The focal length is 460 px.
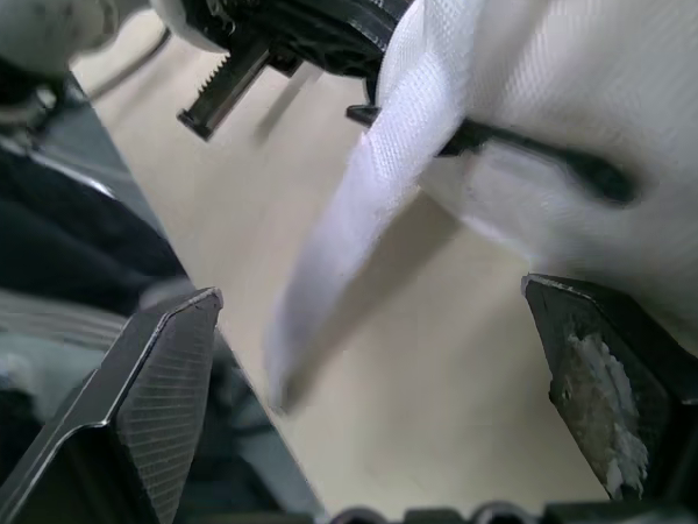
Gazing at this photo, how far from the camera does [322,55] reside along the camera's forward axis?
0.479ft

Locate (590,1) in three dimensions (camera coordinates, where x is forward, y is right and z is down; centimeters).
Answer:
(6.1, 3.3, -3.6)

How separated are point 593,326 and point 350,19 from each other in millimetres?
105

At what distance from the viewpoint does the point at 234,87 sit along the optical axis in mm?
166

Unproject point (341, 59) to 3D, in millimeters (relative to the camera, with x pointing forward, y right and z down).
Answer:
(142, -2, -64)

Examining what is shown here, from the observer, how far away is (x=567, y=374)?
8.2 cm

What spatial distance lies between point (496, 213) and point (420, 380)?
5.4 centimetres

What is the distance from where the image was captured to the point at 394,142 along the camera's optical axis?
9.0cm

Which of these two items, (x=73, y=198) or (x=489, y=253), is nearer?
(x=489, y=253)

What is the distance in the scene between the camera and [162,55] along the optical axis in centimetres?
28.5

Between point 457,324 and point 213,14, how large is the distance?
138 millimetres

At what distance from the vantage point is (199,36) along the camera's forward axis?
0.166 metres

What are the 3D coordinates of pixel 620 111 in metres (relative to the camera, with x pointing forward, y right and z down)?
(0.064, 0.038, -0.021)

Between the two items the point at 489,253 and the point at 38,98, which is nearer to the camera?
the point at 489,253

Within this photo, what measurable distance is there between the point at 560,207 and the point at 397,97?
37 millimetres

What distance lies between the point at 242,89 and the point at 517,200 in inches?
4.71

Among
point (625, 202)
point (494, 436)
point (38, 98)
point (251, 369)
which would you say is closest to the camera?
point (625, 202)

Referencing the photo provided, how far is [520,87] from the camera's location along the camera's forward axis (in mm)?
70

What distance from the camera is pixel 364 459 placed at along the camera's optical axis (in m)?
0.131

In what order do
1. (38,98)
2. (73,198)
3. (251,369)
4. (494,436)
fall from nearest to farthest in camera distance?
(494,436) < (251,369) < (38,98) < (73,198)

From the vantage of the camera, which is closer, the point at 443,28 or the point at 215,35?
the point at 443,28

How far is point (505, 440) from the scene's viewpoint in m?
0.112
